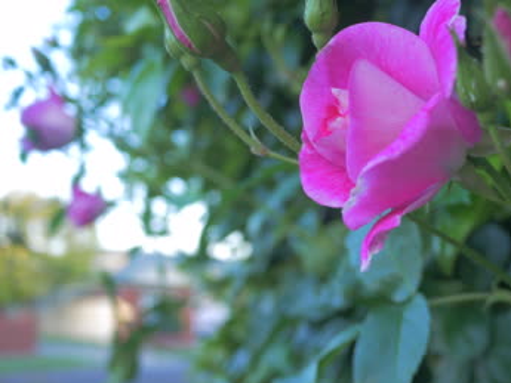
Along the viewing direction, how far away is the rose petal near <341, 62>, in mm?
Estimated at 331 millimetres.
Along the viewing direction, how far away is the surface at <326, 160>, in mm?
Estimated at 339 millimetres.
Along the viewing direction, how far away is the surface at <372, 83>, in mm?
Estimated at 313 millimetres.
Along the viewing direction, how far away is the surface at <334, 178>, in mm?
Estimated at 339 millimetres.
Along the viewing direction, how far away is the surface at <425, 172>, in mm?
Estimated at 307 millimetres.
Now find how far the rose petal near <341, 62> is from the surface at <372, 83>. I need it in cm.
My estimate is 2.3 centimetres.
